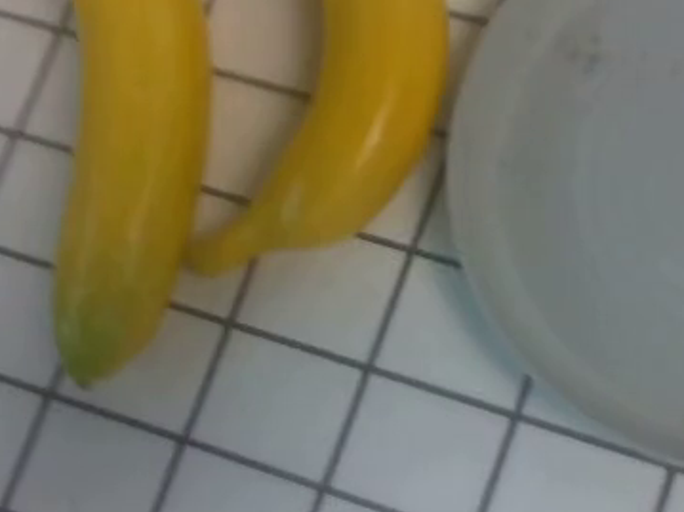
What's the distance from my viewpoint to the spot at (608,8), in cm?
36.2
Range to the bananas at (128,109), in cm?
35.3
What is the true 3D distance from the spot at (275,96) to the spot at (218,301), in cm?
7.1
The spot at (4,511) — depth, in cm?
37.2
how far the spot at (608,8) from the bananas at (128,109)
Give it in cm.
15.0
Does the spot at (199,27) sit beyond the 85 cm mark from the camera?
no
